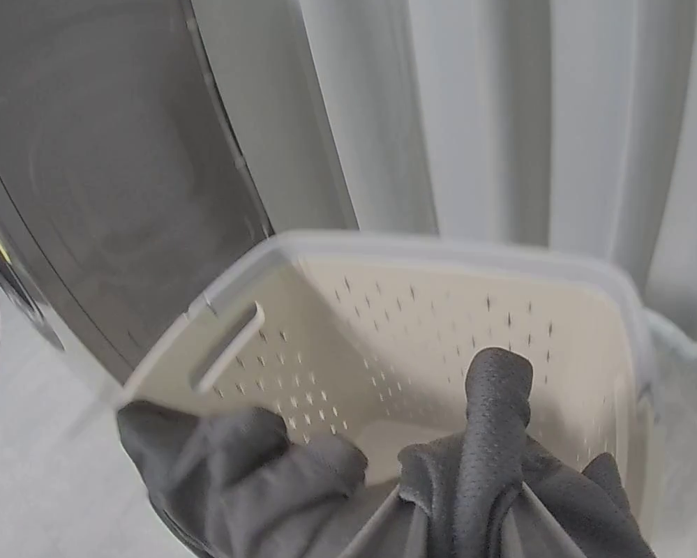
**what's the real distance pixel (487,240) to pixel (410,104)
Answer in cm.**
Roughly 24.9 centimetres.

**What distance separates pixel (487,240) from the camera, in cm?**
I'd say 54.6 centimetres.

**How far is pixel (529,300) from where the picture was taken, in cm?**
Approximately 28.9 centimetres.

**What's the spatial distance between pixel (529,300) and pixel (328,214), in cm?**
Somewhere around 53.1 centimetres.

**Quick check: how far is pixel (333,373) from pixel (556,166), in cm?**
41.8 centimetres

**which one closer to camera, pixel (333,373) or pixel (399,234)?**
Pixel (333,373), by the look of it.

